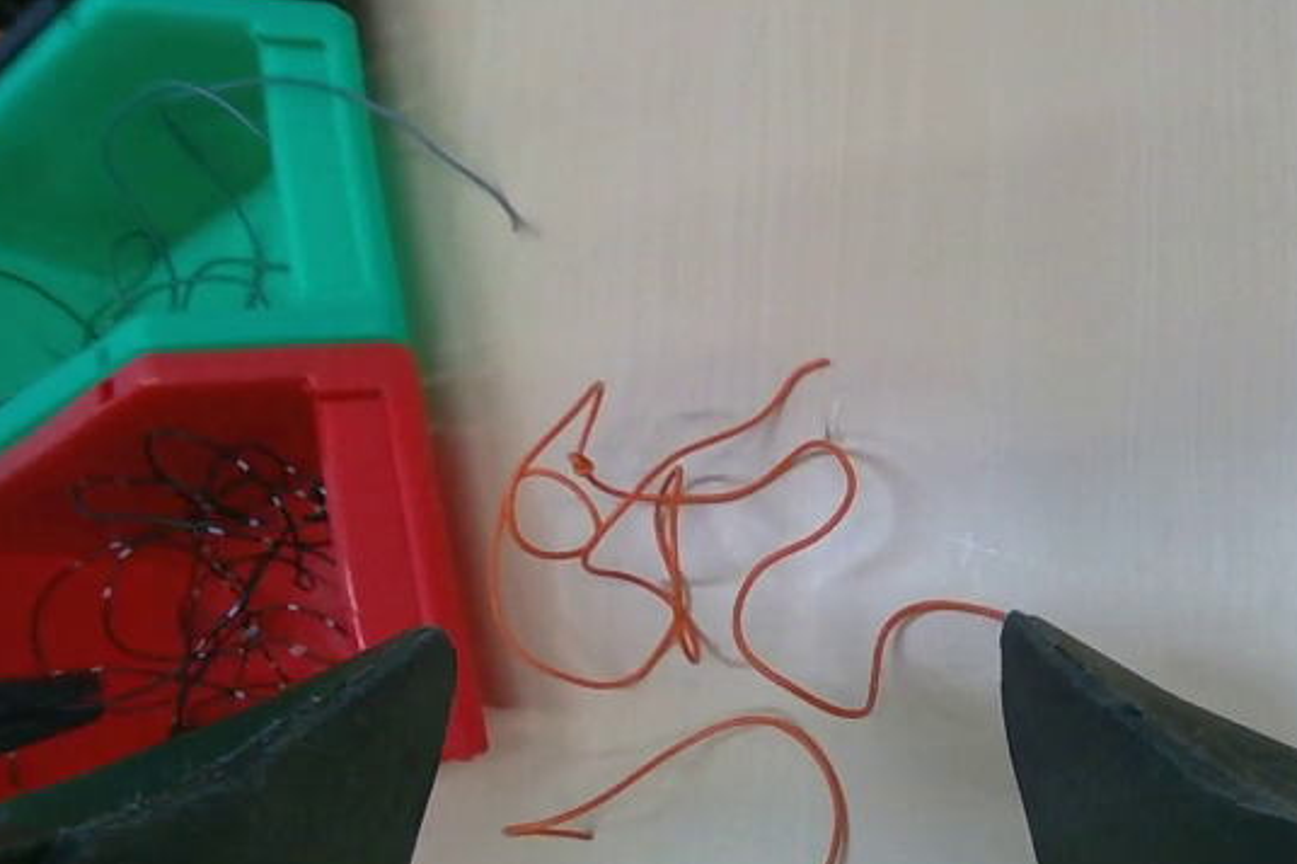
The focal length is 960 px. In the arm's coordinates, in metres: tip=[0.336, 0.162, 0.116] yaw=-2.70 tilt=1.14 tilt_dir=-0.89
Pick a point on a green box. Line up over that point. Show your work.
Green box: at (66, 221)
Where the gripper would land: (910, 668)
Offset right in the picture ≈ -0.294 m
Offset up in the picture ≈ 0.168 m
Picture right, in the arm's axes = (cos(yaw), sin(yaw)) = (cos(-2.70), sin(-2.70)) = (-0.904, -0.427)
Picture up, in the arm's axes = (-sin(yaw), cos(yaw)) = (0.427, -0.904)
Move = offset right × picture right + offset up × picture up = -0.294 × (-0.904, -0.427) + 0.168 × (0.427, -0.904) = (0.338, -0.026) m
Target = tip + move = (0.336, 0.162) + (0.338, -0.026) = (0.674, 0.136) m
Length of the move = √(0.338² + (-0.026)²) = 0.339 m
Lined up to begin with (within 0.02 m)? 0.339 ≥ 0.02, so no
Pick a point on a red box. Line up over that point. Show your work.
Red box: at (335, 405)
Where the gripper would land: (910, 668)
Offset right in the picture ≈ -0.143 m
Offset up in the picture ≈ 0.073 m
Picture right, in the arm's axes = (cos(yaw), sin(yaw)) = (cos(-2.70), sin(-2.70)) = (-0.904, -0.427)
Picture up, in the arm's axes = (-sin(yaw), cos(yaw)) = (0.427, -0.904)
Move = offset right × picture right + offset up × picture up = -0.143 × (-0.904, -0.427) + 0.073 × (0.427, -0.904) = (0.160, -0.005) m
Target = tip + move = (0.336, 0.162) + (0.160, -0.005) = (0.496, 0.157) m
Length of the move = √(0.160² + (-0.005)²) = 0.160 m
Lined up to begin with (within 0.02 m)? 0.160 ≥ 0.02, so no
